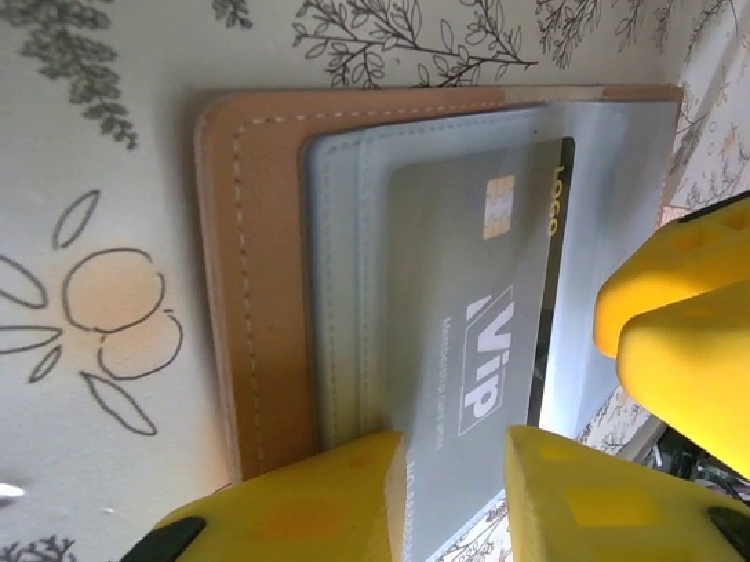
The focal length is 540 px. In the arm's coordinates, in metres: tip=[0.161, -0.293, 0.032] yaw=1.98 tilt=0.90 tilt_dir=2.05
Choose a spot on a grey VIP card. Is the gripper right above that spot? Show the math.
Grey VIP card: at (462, 342)
Where the gripper would land: (413, 431)
Gap right in the picture ≈ 0.015 m
Gap up in the picture ≈ 0.013 m
Picture right, in the arm's axes = (cos(yaw), sin(yaw)) = (cos(1.98), sin(1.98)) = (-0.398, 0.917)
Picture up, in the arm's axes = (-sin(yaw), cos(yaw)) = (-0.917, -0.398)
Move = gap right × picture right + gap up × picture up = 0.015 × (-0.398, 0.917) + 0.013 × (-0.917, -0.398) = (-0.018, 0.009) m
Goal = tip + move = (0.161, -0.293) + (-0.018, 0.009) = (0.143, -0.284) m
Length of the move = √((-0.018)² + 0.009²) = 0.02012 m
Lined up (within 0.02 m)? 0.02012 ≥ 0.02, so no
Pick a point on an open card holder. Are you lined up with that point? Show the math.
Open card holder: at (264, 273)
Where the gripper would land: (413, 431)
Gap right in the picture ≈ -0.023 m
Gap up in the picture ≈ 0.040 m
Picture right, in the arm's axes = (cos(yaw), sin(yaw)) = (cos(1.98), sin(1.98)) = (-0.398, 0.917)
Picture up, in the arm's axes = (-sin(yaw), cos(yaw)) = (-0.917, -0.398)
Move = gap right × picture right + gap up × picture up = -0.023 × (-0.398, 0.917) + 0.040 × (-0.917, -0.398) = (-0.028, -0.037) m
Goal = tip + move = (0.161, -0.293) + (-0.028, -0.037) = (0.133, -0.330) m
Length of the move = √((-0.028)² + (-0.037)²) = 0.046 m
Lined up (within 0.02 m)? 0.046 ≥ 0.02, so no
